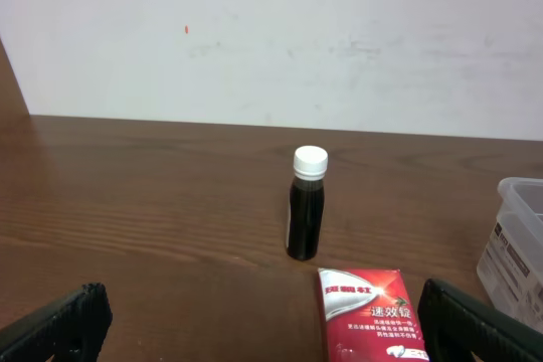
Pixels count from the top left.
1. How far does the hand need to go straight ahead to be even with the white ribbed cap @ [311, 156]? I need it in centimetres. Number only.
19.8
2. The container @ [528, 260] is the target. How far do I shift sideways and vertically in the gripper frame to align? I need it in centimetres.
20.4 to the right, then 8.8 down
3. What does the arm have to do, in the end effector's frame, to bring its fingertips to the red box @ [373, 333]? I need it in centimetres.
8.2 to the right, then 12.3 down, then 8.6 forward
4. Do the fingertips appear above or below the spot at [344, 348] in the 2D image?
above
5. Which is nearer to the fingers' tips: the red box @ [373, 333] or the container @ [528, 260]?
red box
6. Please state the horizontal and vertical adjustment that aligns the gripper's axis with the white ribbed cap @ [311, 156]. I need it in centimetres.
4.8 to the right, then 3.5 down
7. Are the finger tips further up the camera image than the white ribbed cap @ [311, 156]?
no
